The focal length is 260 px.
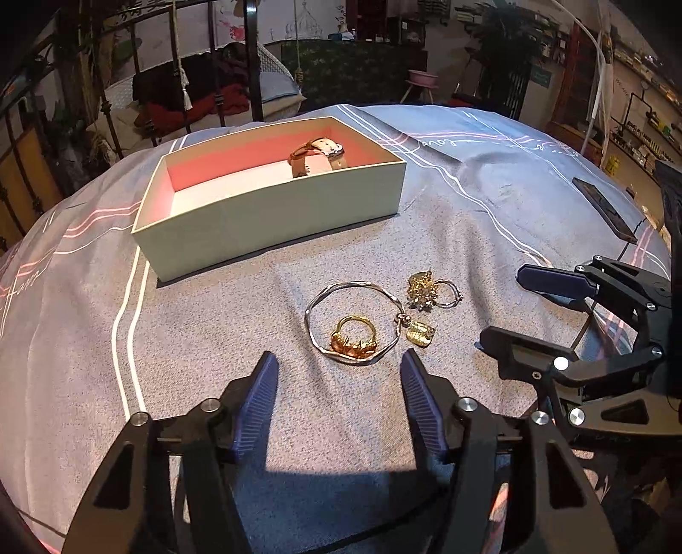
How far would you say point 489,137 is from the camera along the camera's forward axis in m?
0.370

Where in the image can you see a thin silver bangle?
[353, 323]

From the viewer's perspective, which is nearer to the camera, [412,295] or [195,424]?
[195,424]

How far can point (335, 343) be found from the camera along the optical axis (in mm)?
131

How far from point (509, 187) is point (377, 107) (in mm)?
329

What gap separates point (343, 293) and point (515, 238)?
16.6 cm

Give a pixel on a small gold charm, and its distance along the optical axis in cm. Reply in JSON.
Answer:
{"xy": [420, 333], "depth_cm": 13.5}

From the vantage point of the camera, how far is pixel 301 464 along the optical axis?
0.295 ft

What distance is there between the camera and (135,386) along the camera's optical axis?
103 mm

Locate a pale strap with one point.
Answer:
(317, 157)

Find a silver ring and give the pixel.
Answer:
(457, 292)

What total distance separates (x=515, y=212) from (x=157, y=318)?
1.075 ft

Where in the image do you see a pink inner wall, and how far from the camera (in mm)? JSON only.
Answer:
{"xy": [234, 157], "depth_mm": 248}

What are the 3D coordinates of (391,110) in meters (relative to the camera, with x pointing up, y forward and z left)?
(0.351, 0.426, -0.102)

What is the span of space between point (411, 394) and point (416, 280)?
0.081 meters

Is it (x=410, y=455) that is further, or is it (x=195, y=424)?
(x=410, y=455)

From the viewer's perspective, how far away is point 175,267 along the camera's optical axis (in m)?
0.156

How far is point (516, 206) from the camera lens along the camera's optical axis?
23.0 cm

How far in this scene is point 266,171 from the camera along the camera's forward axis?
0.260 m

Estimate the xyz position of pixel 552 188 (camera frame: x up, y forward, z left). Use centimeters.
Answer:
(14.4, 26.8, -30.9)

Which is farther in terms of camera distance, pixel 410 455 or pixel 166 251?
pixel 166 251

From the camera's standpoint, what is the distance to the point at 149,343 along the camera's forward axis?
12.2 cm
